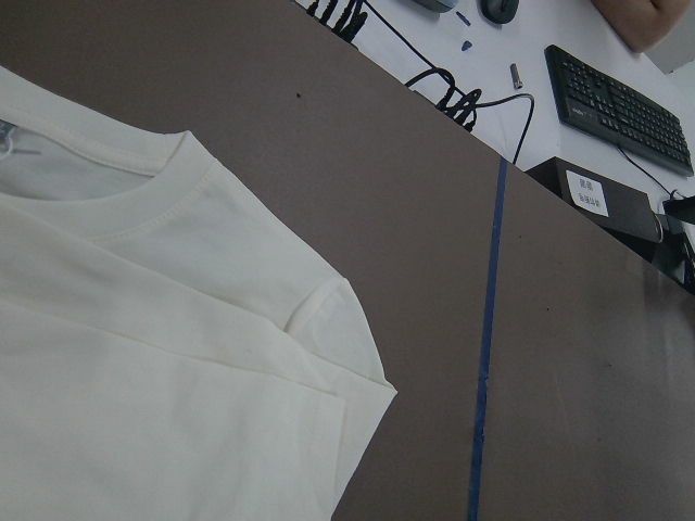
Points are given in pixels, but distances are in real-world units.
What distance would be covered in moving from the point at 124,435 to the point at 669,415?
0.549m

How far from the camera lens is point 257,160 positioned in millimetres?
338

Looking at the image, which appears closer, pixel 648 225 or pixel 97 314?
pixel 97 314

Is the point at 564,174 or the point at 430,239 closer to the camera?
the point at 430,239

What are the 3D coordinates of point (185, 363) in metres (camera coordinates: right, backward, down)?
(-0.088, -0.274, 0.054)

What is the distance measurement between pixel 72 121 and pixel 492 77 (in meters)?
0.597

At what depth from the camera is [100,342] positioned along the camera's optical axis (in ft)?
0.831

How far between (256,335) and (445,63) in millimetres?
508

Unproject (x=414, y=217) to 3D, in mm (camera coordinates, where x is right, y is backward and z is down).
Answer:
(53, -407, -37)

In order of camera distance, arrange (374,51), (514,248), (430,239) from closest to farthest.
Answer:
1. (430,239)
2. (514,248)
3. (374,51)

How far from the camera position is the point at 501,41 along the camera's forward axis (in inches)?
30.09

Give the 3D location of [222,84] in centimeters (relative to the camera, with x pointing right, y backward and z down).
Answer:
(-8.5, -33.9, -12.1)

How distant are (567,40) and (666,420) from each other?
0.678 m

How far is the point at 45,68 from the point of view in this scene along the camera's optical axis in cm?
27.6

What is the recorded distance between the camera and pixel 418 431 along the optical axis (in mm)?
348

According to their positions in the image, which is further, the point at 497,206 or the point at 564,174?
the point at 564,174

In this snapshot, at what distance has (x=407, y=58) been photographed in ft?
2.017

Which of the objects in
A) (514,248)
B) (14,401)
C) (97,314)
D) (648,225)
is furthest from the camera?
(648,225)

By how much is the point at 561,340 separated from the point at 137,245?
1.243 ft

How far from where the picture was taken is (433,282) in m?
0.398

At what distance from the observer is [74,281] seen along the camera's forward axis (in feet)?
0.835

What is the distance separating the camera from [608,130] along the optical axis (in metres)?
0.845

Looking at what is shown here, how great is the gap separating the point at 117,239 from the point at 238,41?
173 mm
